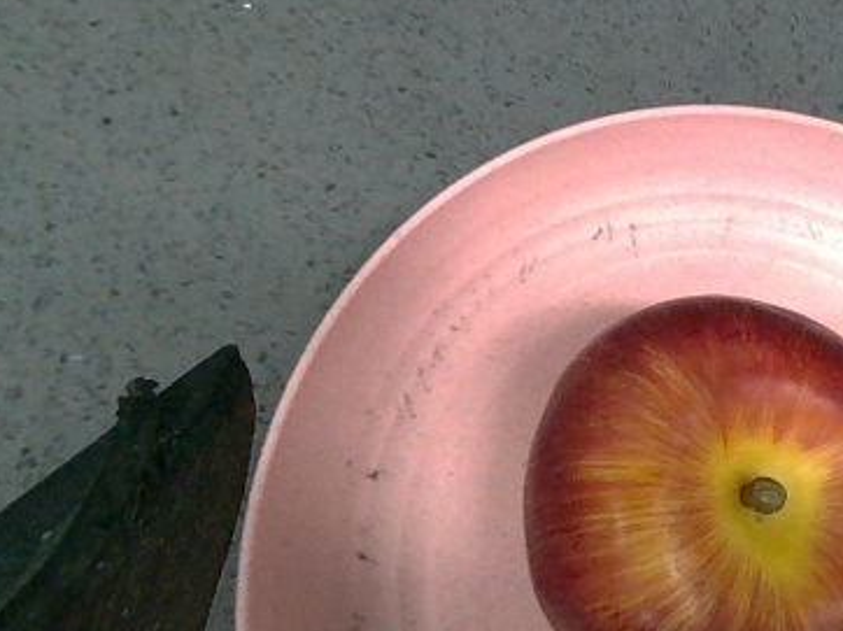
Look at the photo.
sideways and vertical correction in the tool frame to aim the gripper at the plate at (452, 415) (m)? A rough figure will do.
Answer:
left by 0.03 m / down by 0.08 m
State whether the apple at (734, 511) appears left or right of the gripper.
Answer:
right
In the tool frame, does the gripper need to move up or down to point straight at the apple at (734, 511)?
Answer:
down
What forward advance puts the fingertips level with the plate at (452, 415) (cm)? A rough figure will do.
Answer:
9 cm
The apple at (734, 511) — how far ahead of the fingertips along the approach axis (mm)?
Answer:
30 mm
